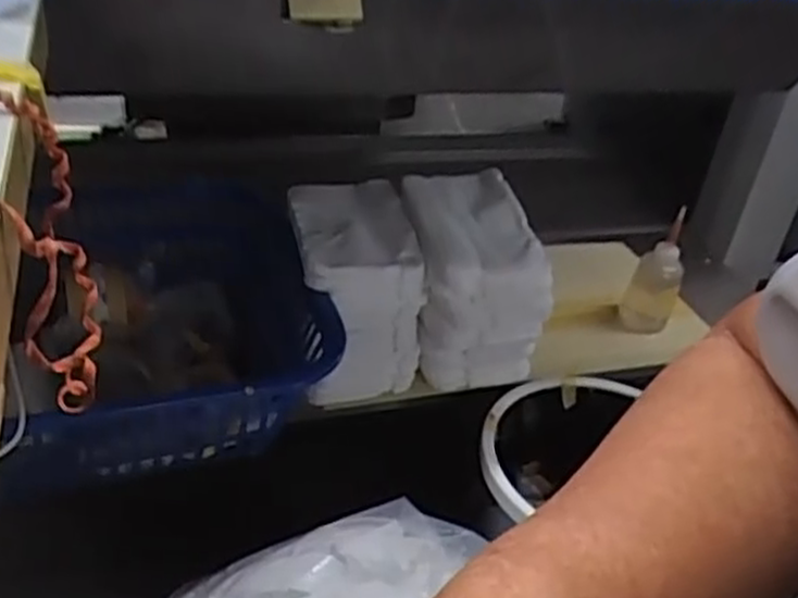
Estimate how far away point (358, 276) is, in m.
0.924
